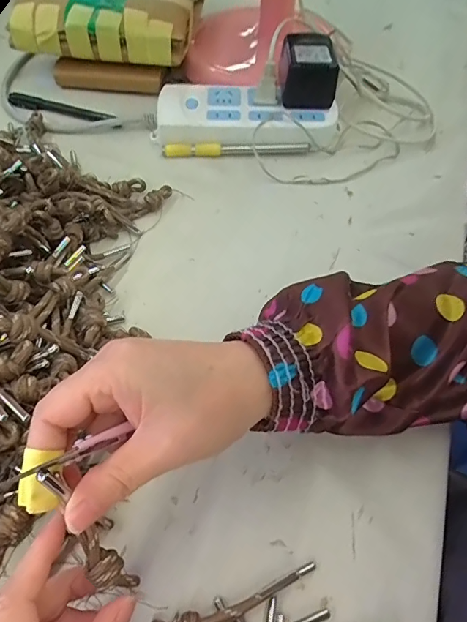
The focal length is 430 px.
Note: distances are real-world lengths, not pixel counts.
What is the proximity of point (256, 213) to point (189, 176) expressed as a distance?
7.8 centimetres

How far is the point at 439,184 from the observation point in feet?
1.39

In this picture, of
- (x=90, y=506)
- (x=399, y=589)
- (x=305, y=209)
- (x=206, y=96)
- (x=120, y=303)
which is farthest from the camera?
(x=206, y=96)

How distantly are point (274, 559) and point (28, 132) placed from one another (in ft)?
1.48

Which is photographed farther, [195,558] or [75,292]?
[75,292]

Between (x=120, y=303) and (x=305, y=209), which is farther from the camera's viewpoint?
(x=305, y=209)

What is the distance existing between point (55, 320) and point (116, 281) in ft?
0.27

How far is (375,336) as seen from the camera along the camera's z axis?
0.23 meters

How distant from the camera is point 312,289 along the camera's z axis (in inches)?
9.45

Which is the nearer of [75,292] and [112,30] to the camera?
[75,292]

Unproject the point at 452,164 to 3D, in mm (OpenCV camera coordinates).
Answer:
(225, -151, 454)

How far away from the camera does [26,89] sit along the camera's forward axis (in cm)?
50.4

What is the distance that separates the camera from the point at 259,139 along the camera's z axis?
44.1cm

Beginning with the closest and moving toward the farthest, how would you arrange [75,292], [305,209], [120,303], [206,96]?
[75,292] → [120,303] → [305,209] → [206,96]

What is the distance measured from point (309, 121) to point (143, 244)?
21.6 cm

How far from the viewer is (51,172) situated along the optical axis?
0.35 m

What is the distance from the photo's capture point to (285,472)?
0.28 metres

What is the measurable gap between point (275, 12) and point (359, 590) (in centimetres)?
56.9

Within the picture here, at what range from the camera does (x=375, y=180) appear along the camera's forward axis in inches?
16.73

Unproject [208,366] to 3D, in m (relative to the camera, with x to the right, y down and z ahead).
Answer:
(-0.012, 0.025, 0.193)

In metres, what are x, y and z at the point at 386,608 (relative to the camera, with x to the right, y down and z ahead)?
(0.084, 0.163, 0.232)

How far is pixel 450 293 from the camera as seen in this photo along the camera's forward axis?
0.26 metres

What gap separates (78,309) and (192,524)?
16.1cm
